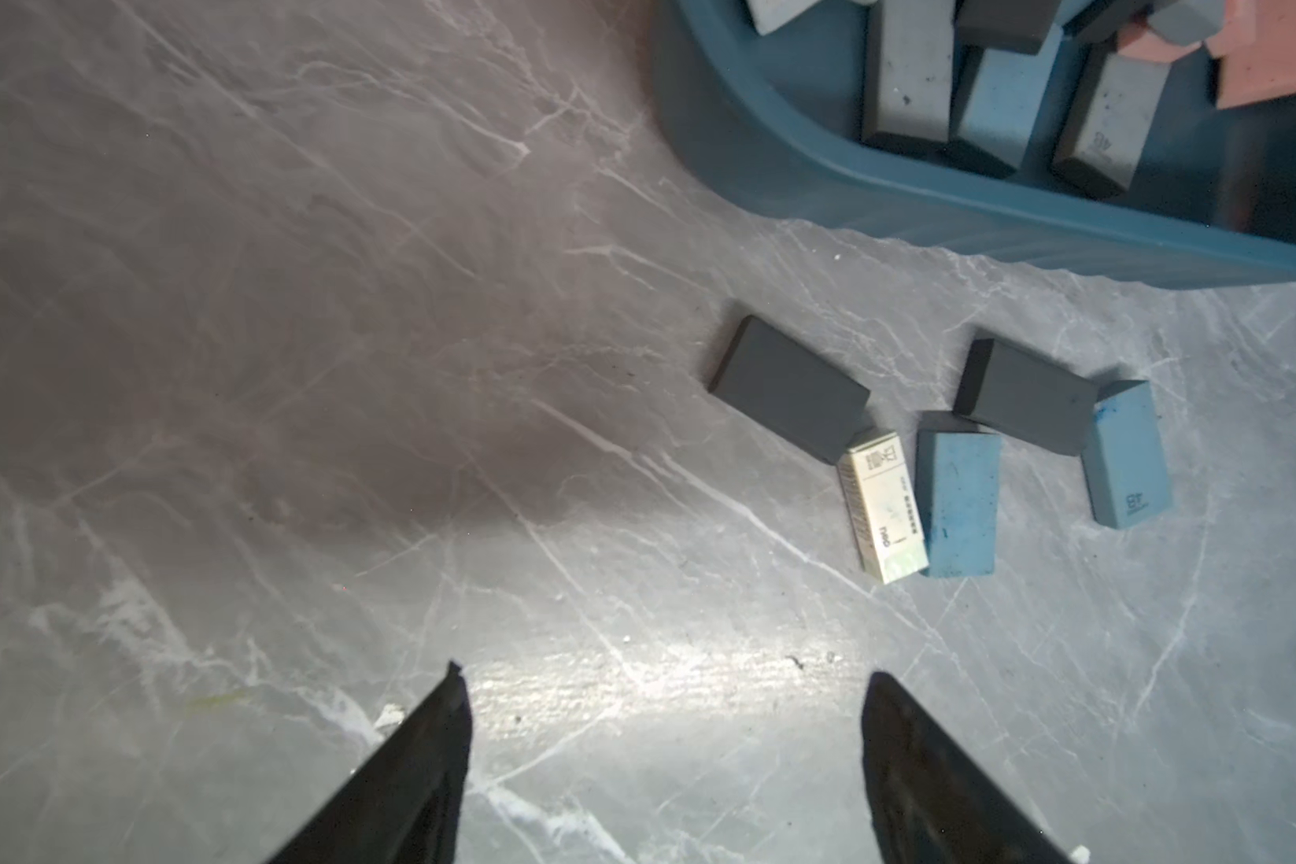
**Question:** The dark grey eraser near (1020, 394) — how wide is it in reality (centimeters)?
**Answer:** 2.6 cm.

**Question:** Depth of the dark teal storage box from the viewer (centimeters)?
**Answer:** 9.3 cm.

**Question:** Checking: how far is the blue eraser near (1125, 453) from my camera right now (centimeters)?
**Answer:** 18.2 cm.

